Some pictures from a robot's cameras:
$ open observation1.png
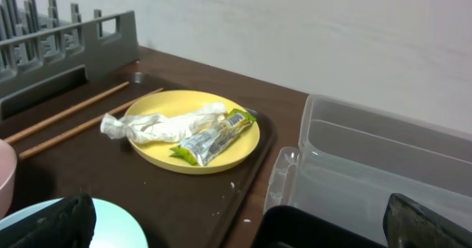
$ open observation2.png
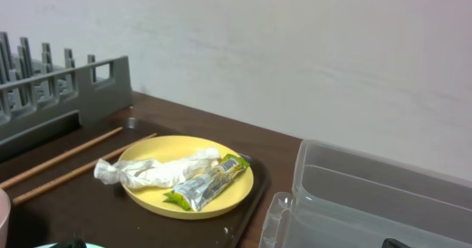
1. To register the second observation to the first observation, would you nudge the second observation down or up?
up
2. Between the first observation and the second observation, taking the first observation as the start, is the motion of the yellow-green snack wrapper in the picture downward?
yes
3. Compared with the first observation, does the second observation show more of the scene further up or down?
up
